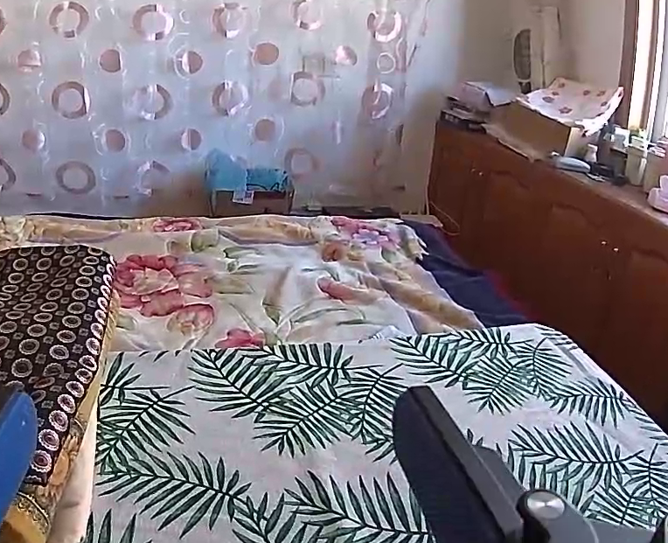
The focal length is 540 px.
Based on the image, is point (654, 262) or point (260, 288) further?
point (654, 262)

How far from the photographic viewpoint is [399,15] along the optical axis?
2027 millimetres

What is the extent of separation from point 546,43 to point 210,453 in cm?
213.5

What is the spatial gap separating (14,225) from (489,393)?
3.953ft

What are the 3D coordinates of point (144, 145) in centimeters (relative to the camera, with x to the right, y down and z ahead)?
(-70.2, -47.8, 190.6)

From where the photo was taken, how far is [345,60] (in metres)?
2.033

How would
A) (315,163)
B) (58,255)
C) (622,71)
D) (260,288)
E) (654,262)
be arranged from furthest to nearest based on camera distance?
(315,163) > (622,71) > (654,262) > (260,288) > (58,255)

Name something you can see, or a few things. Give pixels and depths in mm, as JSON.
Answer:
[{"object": "palm-leaf sheet", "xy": [297, 510], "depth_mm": 331}, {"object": "floral blanket", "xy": [262, 282], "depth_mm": 1174}]

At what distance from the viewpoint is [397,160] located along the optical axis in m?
2.284

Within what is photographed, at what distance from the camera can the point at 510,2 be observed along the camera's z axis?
216.8 centimetres

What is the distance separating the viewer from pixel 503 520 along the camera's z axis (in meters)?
0.077

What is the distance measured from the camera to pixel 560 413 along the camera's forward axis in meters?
0.462

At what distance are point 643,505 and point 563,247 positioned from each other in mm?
1431

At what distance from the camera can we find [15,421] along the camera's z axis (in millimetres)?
89

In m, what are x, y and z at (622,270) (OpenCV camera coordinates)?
(0.868, 0.003, 1.439)

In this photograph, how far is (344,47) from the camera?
2009mm

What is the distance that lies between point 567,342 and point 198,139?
1.700 metres
